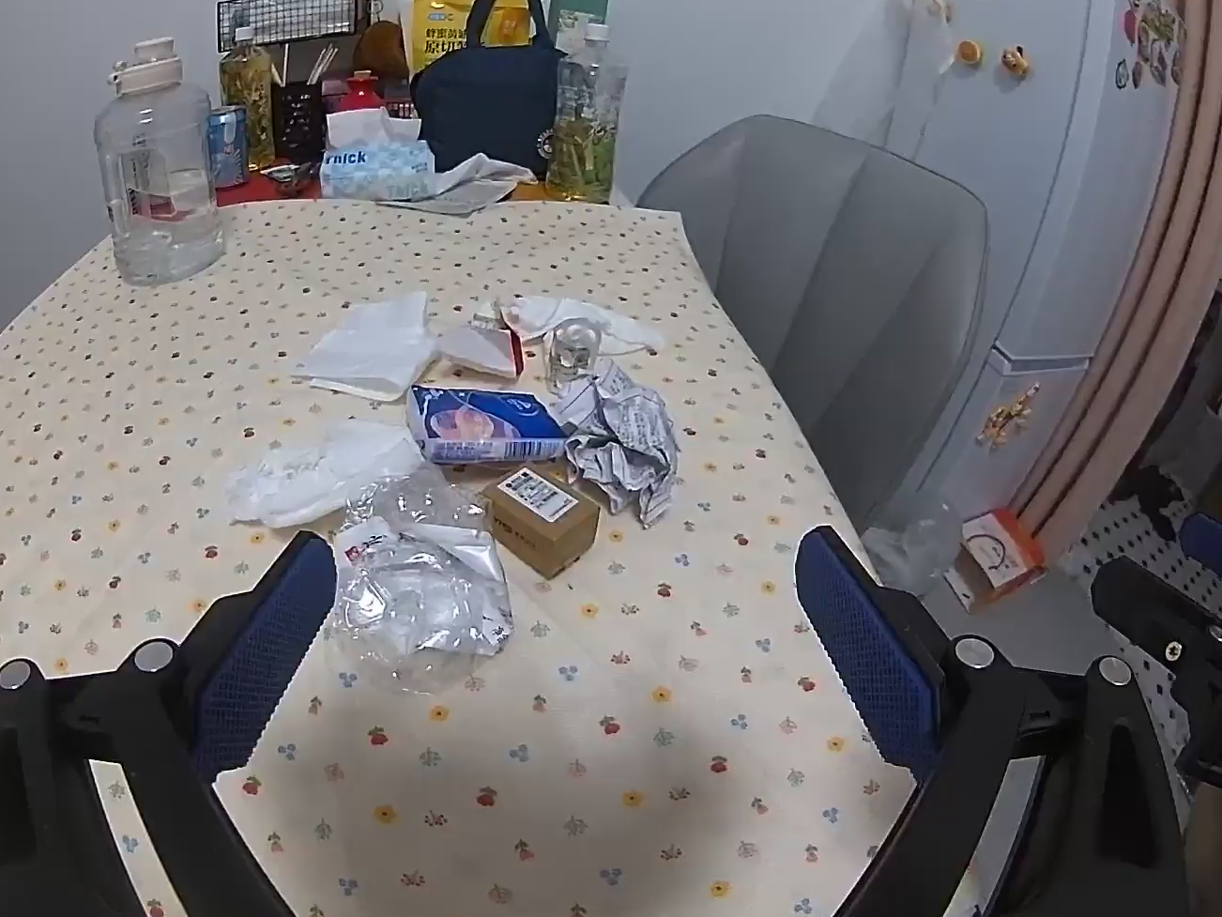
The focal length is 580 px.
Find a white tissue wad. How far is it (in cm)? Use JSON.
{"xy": [295, 485], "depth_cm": 24.8}
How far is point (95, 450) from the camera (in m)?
0.267
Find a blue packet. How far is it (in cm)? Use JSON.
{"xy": [457, 426], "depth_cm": 27.5}
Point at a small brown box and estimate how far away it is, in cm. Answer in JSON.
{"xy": [545, 524], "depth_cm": 24.4}
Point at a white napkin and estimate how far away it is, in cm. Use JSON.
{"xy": [378, 350], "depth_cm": 36.3}
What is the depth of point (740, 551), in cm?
27.5
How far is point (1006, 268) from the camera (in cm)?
84.3
